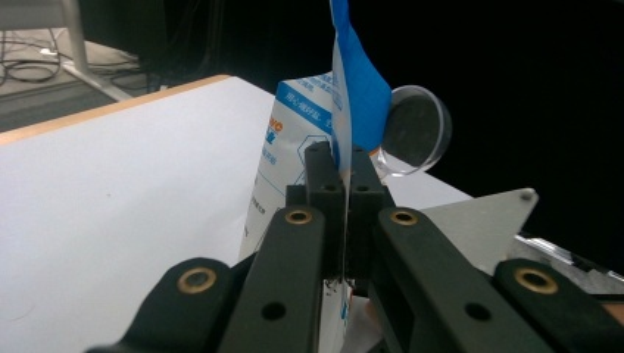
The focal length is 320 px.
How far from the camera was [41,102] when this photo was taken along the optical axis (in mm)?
1455

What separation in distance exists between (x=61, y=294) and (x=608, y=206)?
1474 mm

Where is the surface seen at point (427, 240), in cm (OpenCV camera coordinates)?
(2.5, 1.4, 6.9)

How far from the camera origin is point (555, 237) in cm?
123.3

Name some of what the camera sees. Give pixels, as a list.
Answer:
- bag (287,138)

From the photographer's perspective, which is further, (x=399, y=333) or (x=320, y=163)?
(x=320, y=163)

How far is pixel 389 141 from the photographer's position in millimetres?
305

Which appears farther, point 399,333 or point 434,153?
point 434,153

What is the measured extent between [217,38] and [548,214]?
1571mm

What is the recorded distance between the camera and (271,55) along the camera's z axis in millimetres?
1424

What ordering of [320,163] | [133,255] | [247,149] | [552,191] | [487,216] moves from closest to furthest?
[320,163], [487,216], [133,255], [247,149], [552,191]

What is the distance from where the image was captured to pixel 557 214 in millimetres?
1169

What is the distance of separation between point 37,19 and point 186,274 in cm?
196.8

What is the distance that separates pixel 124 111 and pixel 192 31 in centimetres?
133.4

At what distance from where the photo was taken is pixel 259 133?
0.491 metres

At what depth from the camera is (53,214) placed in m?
0.290

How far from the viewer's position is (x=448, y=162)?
121.6 cm

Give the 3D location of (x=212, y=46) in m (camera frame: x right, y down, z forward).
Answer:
(-0.463, -0.615, 1.504)
